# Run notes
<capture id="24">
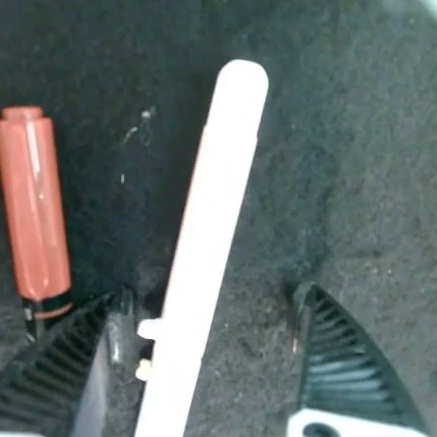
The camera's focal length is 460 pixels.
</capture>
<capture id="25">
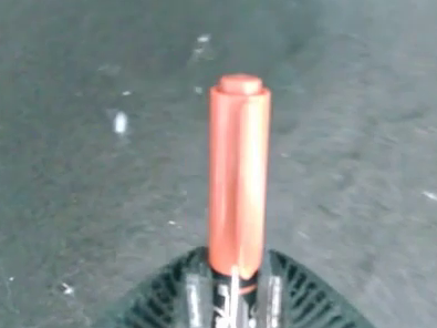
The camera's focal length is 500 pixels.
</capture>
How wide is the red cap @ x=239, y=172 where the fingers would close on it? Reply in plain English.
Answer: Just about 0.014 m.
